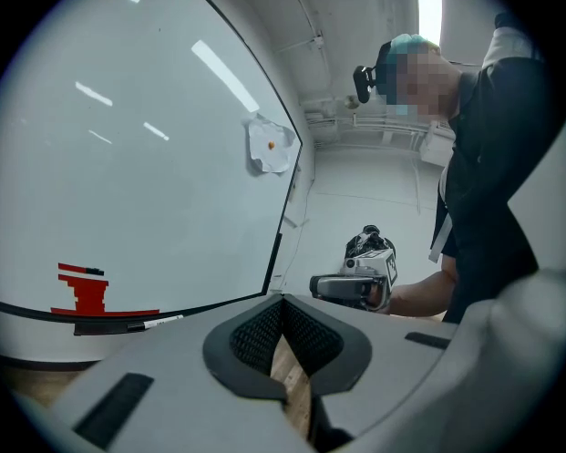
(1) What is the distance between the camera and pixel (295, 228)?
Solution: 209.1 cm.
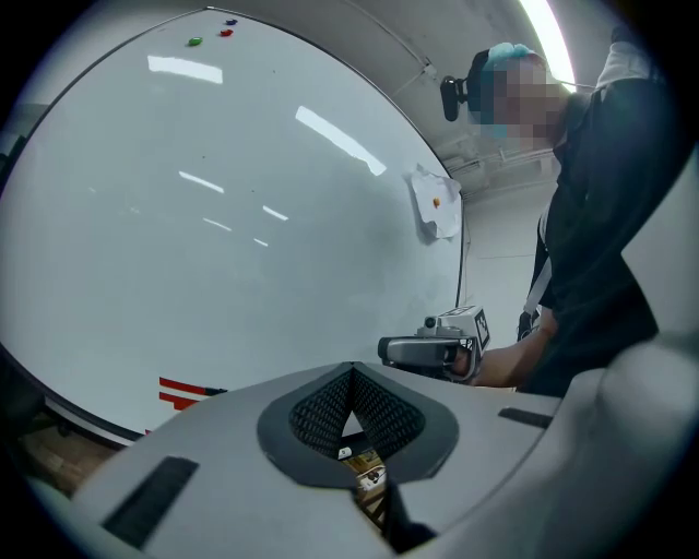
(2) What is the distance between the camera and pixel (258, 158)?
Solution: 18.0 cm.
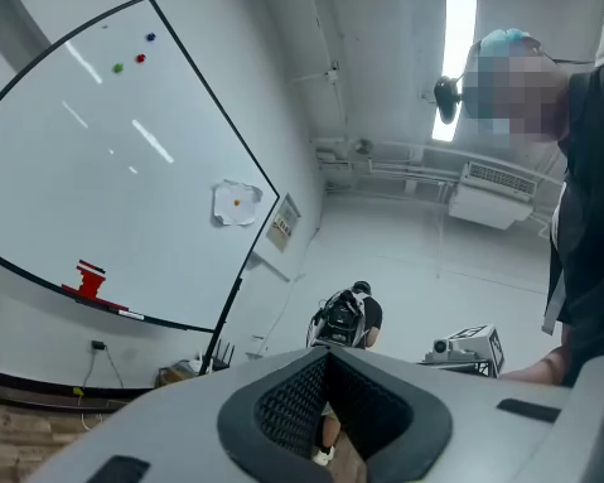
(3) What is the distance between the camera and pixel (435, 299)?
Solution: 183.2 cm.
